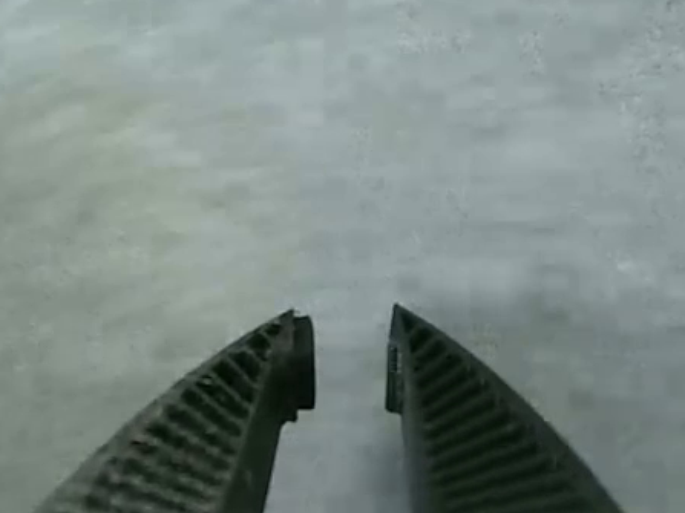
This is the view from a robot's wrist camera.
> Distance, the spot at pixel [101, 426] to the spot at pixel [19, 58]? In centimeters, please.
10.2 cm or so.
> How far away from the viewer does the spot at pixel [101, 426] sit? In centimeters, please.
It's roughly 15.9 cm from the lens.
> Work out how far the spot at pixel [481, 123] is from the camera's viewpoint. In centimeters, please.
I'd estimate 16.4 cm.
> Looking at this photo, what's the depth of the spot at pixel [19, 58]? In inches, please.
I'd estimate 7.5 in.
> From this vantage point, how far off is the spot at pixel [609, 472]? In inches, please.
Its depth is about 5.5 in.
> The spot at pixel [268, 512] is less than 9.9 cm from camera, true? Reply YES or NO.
NO
